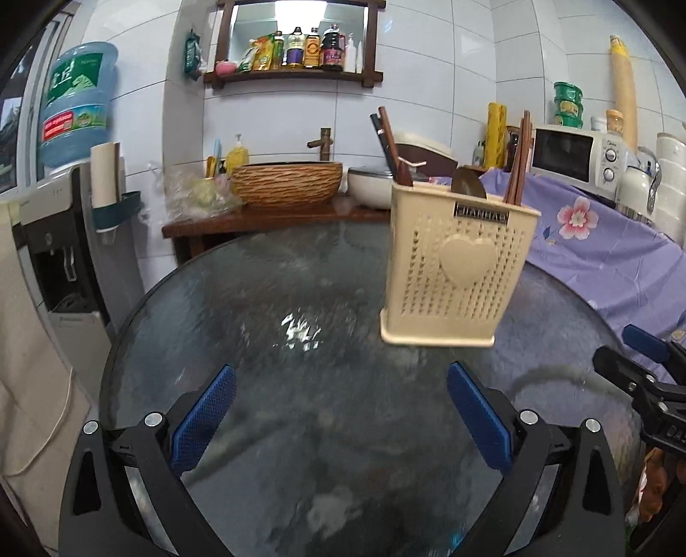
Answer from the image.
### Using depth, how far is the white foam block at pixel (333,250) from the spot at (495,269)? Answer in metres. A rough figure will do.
Not in frame.

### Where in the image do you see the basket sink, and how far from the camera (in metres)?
(287,184), 0.70 metres

